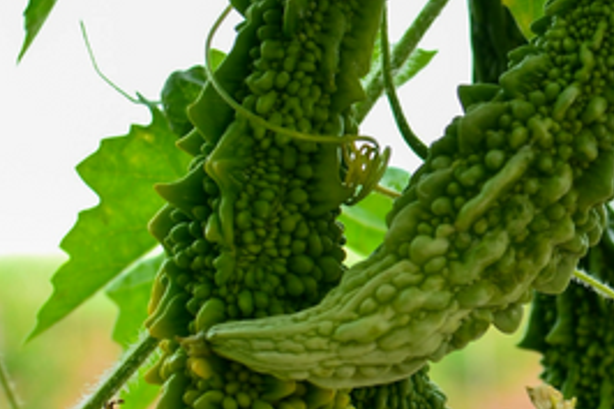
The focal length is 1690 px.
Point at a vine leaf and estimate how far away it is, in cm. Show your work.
Pixel: (114, 216)
Edges: (35, 336), (165, 119)
Apparent size = sqrt((165 - 35)^2 + (336 - 119)^2) = 253 px
Actual size ≈ 7.1 cm
Distance = focal length * actual size / apparent size = 1690 * 7.1 / 253 = 47.4 cm
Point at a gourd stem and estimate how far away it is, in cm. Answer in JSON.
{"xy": [421, 26], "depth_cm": 44.0}
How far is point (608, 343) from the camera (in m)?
0.444
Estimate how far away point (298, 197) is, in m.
0.366
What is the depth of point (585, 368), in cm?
44.5
